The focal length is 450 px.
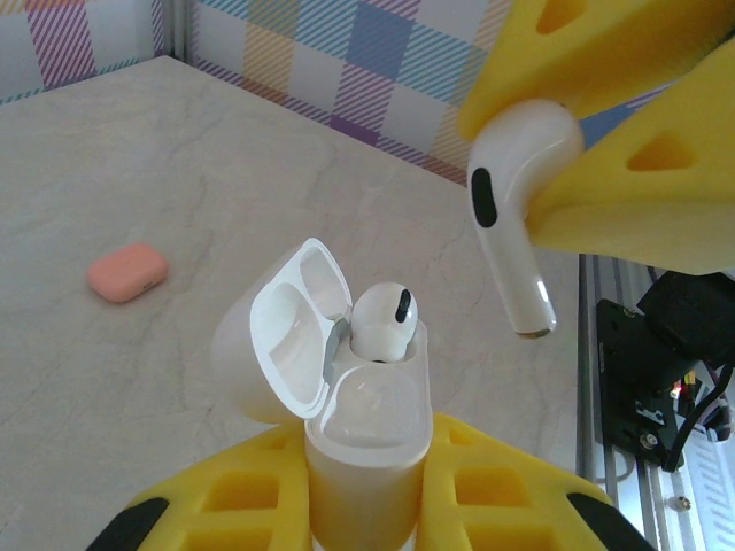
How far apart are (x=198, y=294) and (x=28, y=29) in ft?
1.409

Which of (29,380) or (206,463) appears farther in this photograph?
(29,380)

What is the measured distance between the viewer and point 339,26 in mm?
679

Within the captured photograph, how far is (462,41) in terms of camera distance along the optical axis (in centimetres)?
63.2

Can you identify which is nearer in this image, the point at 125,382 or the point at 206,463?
the point at 206,463

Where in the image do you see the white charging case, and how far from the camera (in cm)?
(365,442), 7.0 cm

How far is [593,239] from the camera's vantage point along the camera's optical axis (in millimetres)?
63

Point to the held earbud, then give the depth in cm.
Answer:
(511, 208), 5.9 cm

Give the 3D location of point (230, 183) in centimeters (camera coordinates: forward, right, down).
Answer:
(52.4, -15.2, -10.9)

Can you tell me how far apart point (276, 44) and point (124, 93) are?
25.5 centimetres

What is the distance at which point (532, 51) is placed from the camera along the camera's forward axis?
5.6 cm

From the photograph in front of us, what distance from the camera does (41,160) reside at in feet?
1.534

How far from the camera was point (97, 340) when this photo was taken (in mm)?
340

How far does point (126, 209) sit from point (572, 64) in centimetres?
47.3

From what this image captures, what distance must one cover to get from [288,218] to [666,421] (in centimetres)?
42.9

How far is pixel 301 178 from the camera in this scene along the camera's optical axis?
22.47 inches

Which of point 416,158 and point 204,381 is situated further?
point 416,158

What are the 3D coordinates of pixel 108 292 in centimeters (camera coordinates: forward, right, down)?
(35.7, -20.1, 1.2)

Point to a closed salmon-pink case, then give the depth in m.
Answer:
(126, 271), 0.369 m

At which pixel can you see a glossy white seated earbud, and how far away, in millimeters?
(385, 321), 97 millimeters

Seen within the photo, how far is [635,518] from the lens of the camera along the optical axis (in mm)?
351
